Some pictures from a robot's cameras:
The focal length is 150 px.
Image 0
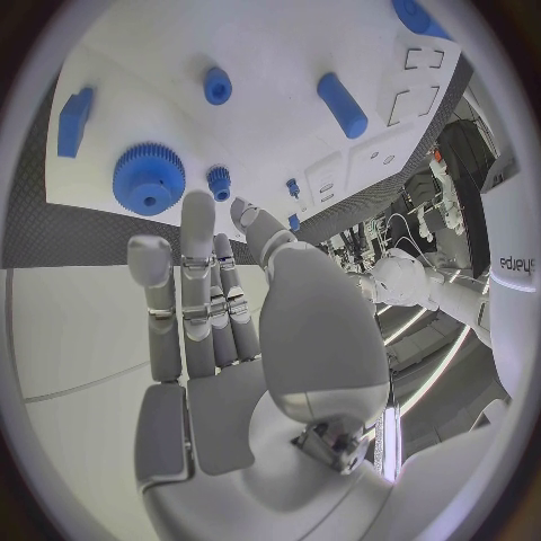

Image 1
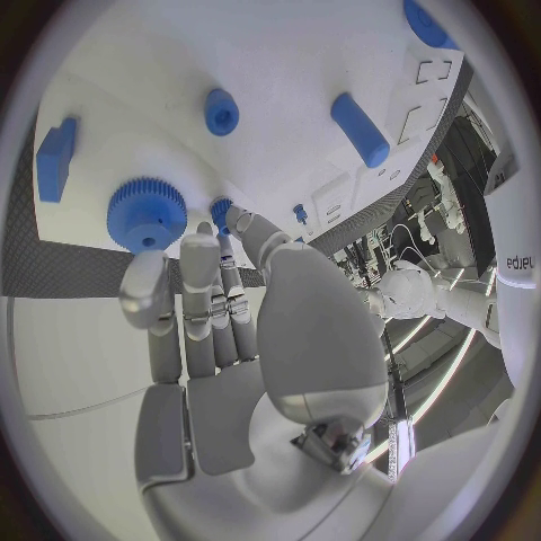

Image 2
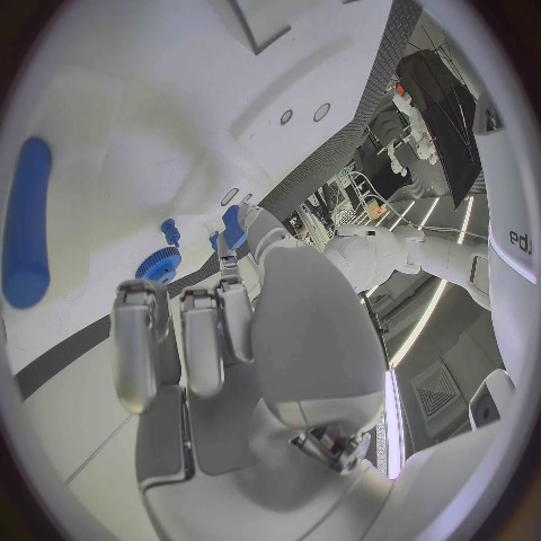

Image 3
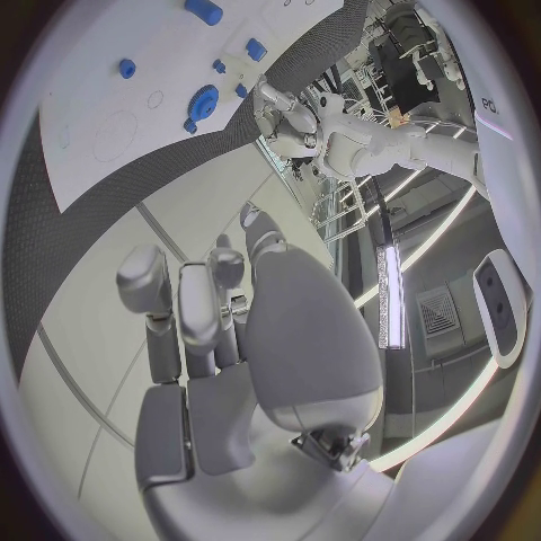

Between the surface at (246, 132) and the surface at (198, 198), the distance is 24.8 in.
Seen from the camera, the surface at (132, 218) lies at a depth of 26.9 in.
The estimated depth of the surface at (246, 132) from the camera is 20.9 in.
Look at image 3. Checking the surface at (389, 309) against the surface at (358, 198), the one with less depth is the surface at (389, 309).
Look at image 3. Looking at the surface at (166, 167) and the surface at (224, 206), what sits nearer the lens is the surface at (166, 167).
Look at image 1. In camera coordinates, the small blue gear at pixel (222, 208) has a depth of 4.8 in.
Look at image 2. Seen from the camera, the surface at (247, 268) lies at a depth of 58.6 in.
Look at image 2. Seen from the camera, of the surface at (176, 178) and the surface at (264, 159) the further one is the surface at (264, 159).
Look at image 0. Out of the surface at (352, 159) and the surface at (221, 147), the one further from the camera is the surface at (352, 159).
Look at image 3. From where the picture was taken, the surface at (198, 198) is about 39.7 in away.
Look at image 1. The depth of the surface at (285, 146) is 3.7 in.
